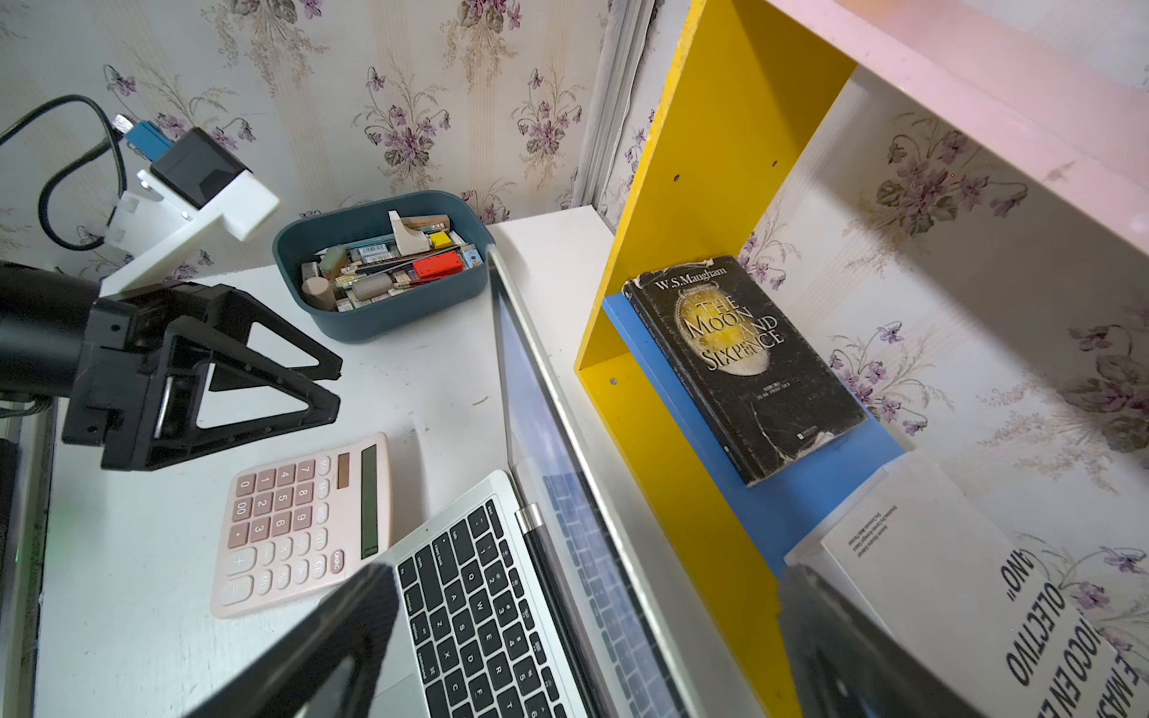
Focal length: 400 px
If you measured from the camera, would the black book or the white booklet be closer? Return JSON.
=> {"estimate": "white booklet"}
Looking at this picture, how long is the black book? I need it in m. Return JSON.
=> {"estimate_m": 0.214}
